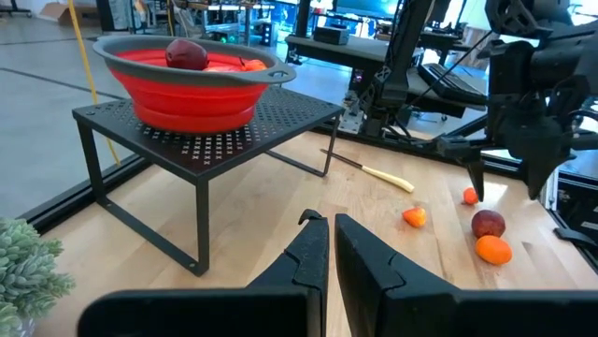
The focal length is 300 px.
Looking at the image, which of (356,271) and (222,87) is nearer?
(356,271)

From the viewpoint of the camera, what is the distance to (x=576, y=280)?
16.57 inches

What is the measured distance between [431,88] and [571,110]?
711 millimetres

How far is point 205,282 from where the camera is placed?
0.334m

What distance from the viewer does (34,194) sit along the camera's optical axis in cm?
166.4

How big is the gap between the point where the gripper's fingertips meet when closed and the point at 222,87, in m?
0.220

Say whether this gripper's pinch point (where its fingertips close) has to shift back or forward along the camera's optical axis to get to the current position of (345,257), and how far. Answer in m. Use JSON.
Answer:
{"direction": "back", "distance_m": 0.022}

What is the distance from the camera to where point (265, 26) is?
5.018 m

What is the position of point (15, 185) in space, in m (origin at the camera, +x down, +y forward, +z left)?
(0.080, 1.696, 1.619)

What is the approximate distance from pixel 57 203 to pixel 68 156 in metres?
2.050

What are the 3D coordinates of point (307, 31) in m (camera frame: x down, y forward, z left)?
(-0.616, 1.325, -0.029)

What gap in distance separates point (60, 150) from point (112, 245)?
7.367ft

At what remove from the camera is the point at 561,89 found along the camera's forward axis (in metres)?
0.333

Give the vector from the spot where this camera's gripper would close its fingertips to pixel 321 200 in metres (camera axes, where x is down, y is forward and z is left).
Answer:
(0.029, 0.395, -0.024)

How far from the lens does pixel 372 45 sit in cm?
125.3

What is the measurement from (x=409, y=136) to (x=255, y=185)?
1.423 ft

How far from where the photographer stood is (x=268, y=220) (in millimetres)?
442

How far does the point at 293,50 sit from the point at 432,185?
33.59 inches

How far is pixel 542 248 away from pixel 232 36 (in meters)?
4.928

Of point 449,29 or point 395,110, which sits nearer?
point 395,110

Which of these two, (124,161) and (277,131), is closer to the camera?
(277,131)

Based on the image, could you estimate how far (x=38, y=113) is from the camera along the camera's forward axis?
249.1 cm

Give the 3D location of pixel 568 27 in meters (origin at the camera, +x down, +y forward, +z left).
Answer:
(-0.157, 0.328, -0.292)

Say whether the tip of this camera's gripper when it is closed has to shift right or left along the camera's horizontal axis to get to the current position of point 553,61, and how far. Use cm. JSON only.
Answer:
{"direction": "right", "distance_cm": 26.5}

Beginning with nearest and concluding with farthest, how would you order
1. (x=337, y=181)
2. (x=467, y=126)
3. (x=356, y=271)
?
(x=356, y=271), (x=337, y=181), (x=467, y=126)

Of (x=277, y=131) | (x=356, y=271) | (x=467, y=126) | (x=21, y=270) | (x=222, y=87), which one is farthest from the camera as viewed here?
(x=467, y=126)

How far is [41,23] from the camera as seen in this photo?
5.378 metres
